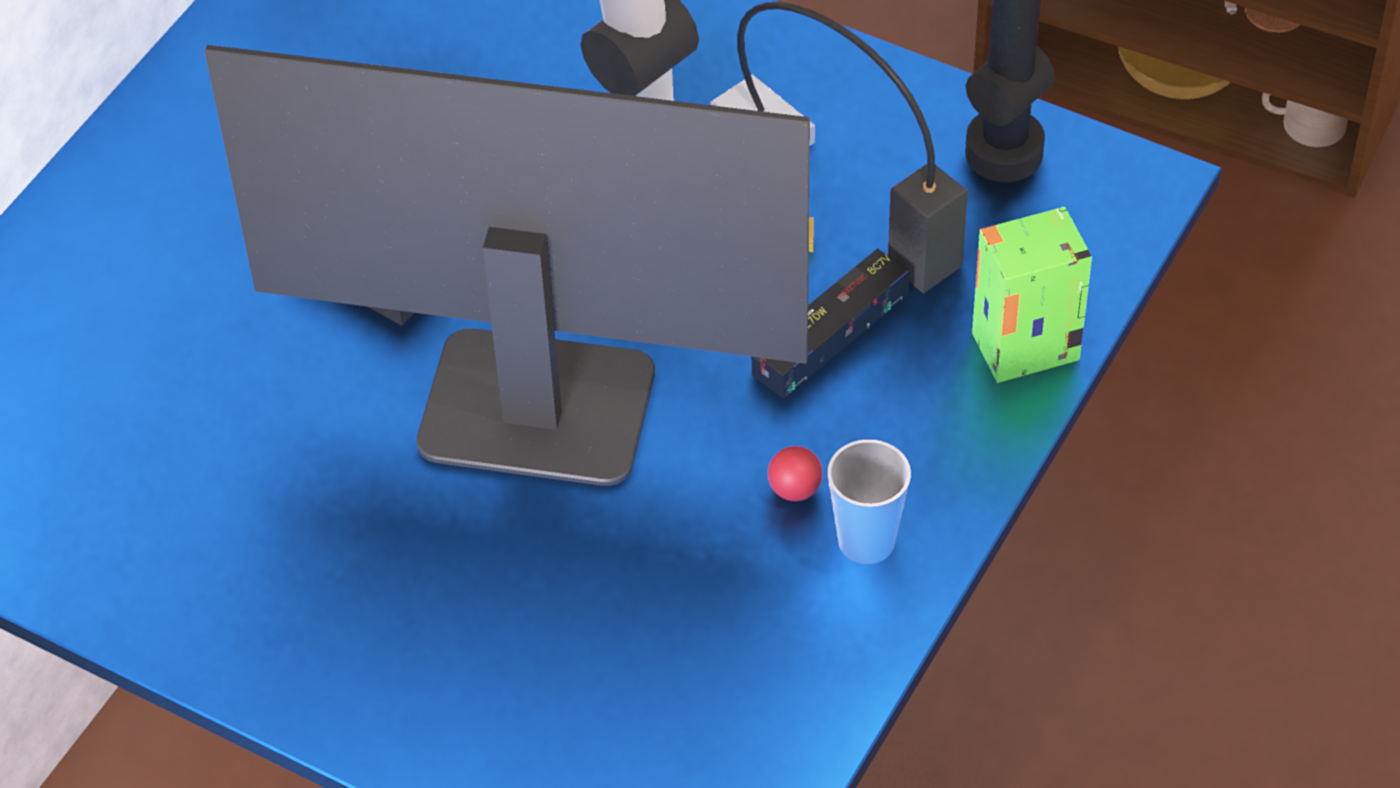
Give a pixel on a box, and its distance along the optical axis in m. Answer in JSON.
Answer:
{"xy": [1031, 294], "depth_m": 3.076}

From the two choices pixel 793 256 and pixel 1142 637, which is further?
pixel 1142 637

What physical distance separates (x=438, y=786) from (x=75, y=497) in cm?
50.6

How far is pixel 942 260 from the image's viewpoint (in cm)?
322.9

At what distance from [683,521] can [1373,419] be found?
4.879 feet

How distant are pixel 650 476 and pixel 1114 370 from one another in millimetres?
1342

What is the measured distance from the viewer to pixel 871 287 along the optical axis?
320.4 centimetres

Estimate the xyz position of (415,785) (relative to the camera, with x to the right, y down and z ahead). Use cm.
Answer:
(-26.3, 36.2, 289.9)

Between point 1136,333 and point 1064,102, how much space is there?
17.38 inches

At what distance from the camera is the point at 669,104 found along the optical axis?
2.77 metres

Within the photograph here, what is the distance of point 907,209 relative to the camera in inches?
124.96

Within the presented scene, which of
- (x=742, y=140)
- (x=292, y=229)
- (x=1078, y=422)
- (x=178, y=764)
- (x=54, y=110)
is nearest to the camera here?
(x=742, y=140)

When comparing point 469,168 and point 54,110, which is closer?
point 469,168

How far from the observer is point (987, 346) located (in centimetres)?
317.1

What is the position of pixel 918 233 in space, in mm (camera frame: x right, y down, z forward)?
(222, -163, 3183)

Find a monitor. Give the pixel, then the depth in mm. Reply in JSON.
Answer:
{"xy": [522, 237], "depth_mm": 2938}

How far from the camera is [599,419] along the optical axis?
3144mm

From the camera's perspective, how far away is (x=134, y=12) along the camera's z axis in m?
3.43

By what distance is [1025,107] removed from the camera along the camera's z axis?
3.26 m
